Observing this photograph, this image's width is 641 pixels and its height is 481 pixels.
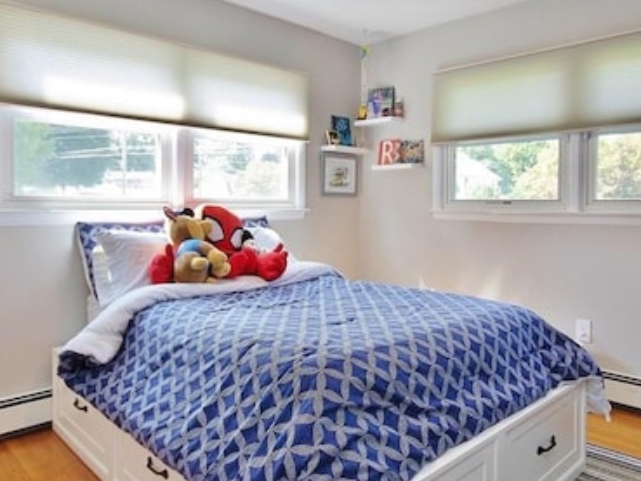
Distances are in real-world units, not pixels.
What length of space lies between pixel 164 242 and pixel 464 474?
1651mm

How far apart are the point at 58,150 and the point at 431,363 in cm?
201

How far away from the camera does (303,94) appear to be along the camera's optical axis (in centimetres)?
350

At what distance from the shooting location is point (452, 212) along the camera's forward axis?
11.3ft

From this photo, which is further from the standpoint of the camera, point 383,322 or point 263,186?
point 263,186

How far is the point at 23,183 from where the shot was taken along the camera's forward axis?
2.45m

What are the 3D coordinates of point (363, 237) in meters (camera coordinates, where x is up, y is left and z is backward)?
(0.03, -0.33, -4.01)

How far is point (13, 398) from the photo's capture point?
2.48 meters

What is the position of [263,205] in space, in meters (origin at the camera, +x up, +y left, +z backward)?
(0.23, 0.36, -3.39)

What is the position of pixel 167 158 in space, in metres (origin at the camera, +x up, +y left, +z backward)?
(0.45, 0.84, -2.94)

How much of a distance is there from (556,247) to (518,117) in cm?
79

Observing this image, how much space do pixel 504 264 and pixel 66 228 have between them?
7.95 feet

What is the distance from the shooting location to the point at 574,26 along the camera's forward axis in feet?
9.43

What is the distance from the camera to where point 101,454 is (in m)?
2.08

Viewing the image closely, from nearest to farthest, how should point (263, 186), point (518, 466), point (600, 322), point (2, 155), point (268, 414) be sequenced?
1. point (268, 414)
2. point (518, 466)
3. point (2, 155)
4. point (600, 322)
5. point (263, 186)

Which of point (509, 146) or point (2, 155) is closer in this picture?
point (2, 155)

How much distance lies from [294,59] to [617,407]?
109 inches

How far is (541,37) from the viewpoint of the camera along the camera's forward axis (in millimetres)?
3008

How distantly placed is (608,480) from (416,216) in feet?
6.48

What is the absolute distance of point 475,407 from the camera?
5.32 ft

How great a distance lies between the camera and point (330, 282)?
266 cm

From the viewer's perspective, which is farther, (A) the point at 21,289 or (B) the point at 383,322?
(A) the point at 21,289

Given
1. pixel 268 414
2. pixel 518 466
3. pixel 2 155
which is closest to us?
pixel 268 414
